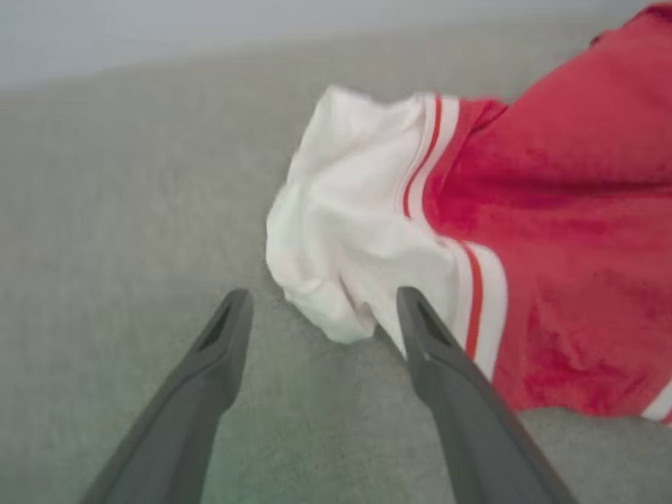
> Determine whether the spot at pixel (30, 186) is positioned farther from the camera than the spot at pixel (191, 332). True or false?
True.
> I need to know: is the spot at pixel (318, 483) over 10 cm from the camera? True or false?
True.
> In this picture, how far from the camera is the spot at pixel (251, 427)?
Approx. 14.1 cm.
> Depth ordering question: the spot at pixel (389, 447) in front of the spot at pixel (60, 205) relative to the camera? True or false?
True.
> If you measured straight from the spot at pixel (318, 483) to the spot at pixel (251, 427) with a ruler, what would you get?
Approx. 3.3 cm.
